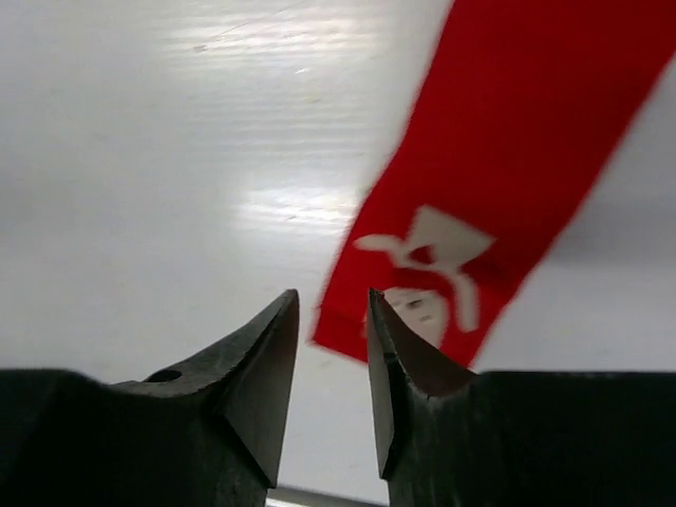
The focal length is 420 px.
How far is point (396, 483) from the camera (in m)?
0.071
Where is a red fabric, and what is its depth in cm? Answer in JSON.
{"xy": [536, 85], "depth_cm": 16.4}
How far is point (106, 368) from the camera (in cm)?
29.6
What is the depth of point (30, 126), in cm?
23.3
